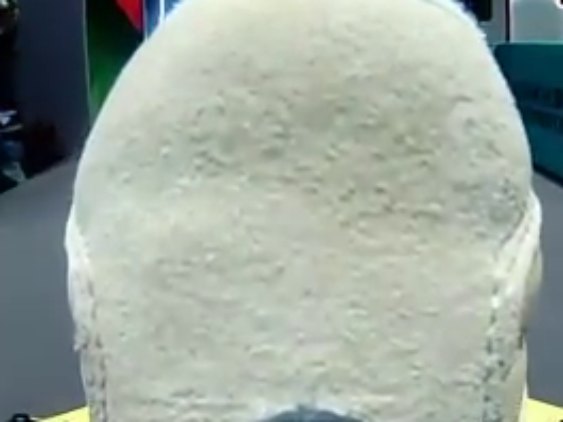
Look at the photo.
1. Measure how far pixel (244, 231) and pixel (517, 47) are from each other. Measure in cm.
52.9cm or so.
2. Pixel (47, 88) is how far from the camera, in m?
That's 4.331m.
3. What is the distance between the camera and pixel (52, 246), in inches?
I'd estimate 11.7in.
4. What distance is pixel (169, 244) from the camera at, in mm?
It's about 54mm away.
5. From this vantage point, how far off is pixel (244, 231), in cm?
That's 5.2cm.
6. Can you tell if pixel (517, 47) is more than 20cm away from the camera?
Yes.
